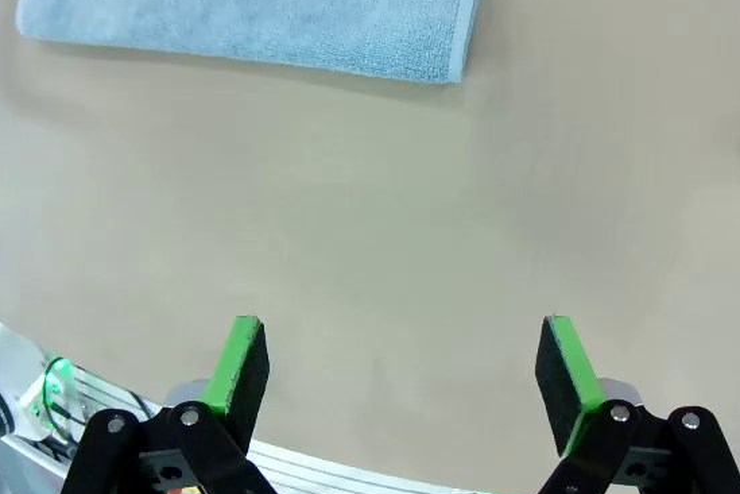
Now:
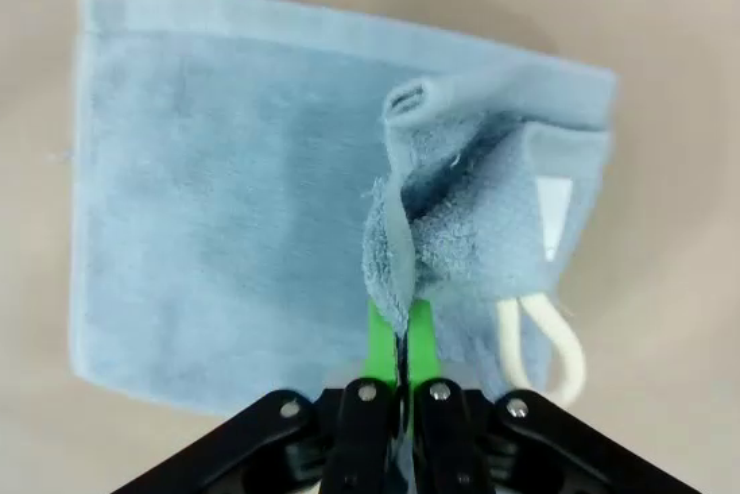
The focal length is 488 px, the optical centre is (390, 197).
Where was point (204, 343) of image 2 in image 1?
[204, 20]
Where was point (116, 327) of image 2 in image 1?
[147, 16]
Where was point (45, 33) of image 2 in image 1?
out of view
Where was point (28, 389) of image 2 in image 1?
[72, 89]
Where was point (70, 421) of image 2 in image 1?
[96, 115]
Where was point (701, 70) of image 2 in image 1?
out of view
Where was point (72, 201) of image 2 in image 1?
out of view
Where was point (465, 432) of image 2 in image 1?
on the gripper
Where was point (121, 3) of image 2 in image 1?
out of view
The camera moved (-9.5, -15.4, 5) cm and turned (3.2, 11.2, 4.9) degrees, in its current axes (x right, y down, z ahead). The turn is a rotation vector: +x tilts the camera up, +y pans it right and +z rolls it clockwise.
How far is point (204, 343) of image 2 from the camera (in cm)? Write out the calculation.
Same point in image 1: (204, 20)
Lens distortion: too large to triangulate
Depth by eye ~ 21.2 cm
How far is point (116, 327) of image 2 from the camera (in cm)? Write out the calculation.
Same point in image 1: (147, 16)
Lens distortion: too large to triangulate
Depth by eye ~ 20.6 cm
